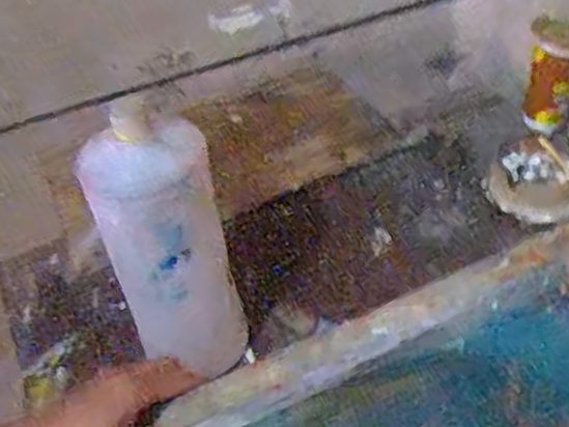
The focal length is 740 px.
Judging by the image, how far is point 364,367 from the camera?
0.56 m

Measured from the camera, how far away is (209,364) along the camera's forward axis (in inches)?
22.46

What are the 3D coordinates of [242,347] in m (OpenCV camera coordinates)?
(-0.034, 0.108, 0.595)

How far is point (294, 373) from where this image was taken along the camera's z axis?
54.0cm

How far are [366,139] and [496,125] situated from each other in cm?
13.9

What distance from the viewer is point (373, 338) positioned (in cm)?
55.9

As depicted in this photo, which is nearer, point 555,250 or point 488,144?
point 555,250

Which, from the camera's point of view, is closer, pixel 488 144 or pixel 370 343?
pixel 370 343

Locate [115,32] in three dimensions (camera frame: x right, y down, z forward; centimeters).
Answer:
(-22.2, -23.7, 98.0)

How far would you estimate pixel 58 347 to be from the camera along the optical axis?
0.65 m

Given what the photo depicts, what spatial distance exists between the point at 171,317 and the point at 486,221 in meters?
0.32

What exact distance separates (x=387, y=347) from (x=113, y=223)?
0.745ft

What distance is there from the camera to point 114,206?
1.529ft

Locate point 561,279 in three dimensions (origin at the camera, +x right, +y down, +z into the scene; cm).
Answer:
(22.4, 5.3, 58.9)

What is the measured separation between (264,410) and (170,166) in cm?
20.1

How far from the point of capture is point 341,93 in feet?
2.60

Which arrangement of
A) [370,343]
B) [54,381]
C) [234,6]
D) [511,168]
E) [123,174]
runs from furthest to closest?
1. [234,6]
2. [511,168]
3. [54,381]
4. [370,343]
5. [123,174]

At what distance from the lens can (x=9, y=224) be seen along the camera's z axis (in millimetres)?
913

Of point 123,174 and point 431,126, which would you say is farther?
point 431,126

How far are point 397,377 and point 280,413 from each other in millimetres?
93

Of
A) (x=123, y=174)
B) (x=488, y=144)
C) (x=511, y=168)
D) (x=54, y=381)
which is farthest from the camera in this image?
(x=488, y=144)

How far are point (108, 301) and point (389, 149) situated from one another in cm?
33.4

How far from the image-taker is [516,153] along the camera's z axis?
0.70 m
